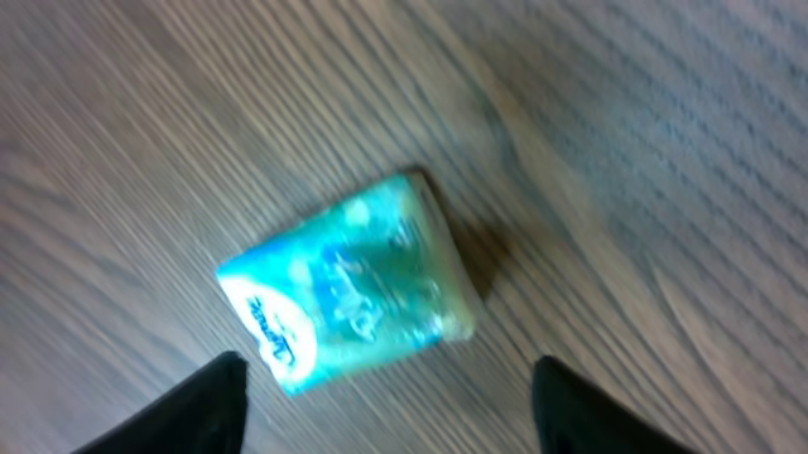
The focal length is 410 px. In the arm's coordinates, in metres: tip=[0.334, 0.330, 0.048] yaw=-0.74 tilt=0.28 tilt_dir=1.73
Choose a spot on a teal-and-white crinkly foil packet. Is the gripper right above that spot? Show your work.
Teal-and-white crinkly foil packet: pixel (349, 291)
Going straight down, the gripper lands at: (419, 323)
Error right in the image ≈ -0.022 m
Error up in the image ≈ 0.009 m
Image right, in the arm's axes = (cos(yaw), sin(yaw)) = (cos(-0.74), sin(-0.74)) = (0.738, -0.674)
Image up, in the arm's axes = (-sin(yaw), cos(yaw)) = (0.674, 0.738)
Move = error right × image right + error up × image up = -0.022 × (0.738, -0.674) + 0.009 × (0.674, 0.738) = (-0.010, 0.021) m
Goal = tip + move = (0.334, 0.330) + (-0.010, 0.021) = (0.324, 0.351) m
Length of the move = √((-0.010)² + 0.021²) = 0.023 m
Lined up (within 0.02 m)? 0.023 ≥ 0.02, so no
